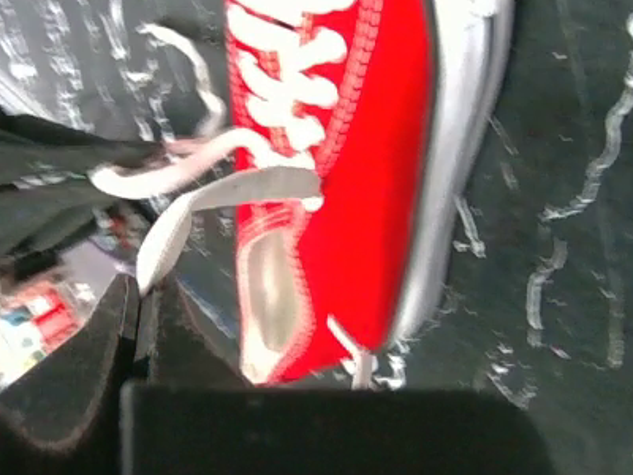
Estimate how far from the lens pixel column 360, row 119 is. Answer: 20.7 centimeters
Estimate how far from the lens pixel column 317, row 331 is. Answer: 27.5 centimeters
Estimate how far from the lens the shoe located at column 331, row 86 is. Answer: 20.5 centimeters
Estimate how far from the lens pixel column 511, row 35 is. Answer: 20.9 centimeters
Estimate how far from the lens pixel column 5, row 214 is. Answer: 20.7 centimeters
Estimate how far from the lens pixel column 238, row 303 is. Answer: 49.4 centimeters
